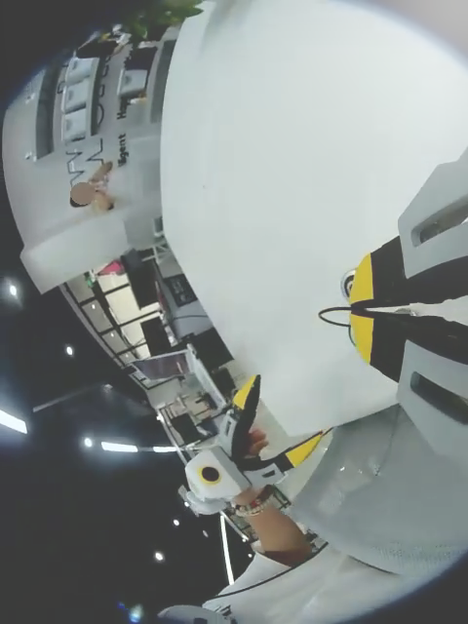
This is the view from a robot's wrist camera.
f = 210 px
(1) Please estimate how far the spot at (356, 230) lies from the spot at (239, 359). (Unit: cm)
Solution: 54.2
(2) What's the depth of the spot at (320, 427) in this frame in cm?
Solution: 37.2
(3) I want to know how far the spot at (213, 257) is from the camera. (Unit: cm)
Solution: 55.4
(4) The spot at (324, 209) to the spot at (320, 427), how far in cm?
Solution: 41.2
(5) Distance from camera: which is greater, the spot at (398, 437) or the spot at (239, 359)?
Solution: spot at (239, 359)
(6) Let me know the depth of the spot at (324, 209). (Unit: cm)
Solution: 21.3
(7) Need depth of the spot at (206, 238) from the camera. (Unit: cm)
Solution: 55.6
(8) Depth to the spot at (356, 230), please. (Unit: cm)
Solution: 18.9
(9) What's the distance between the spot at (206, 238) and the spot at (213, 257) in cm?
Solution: 5.8
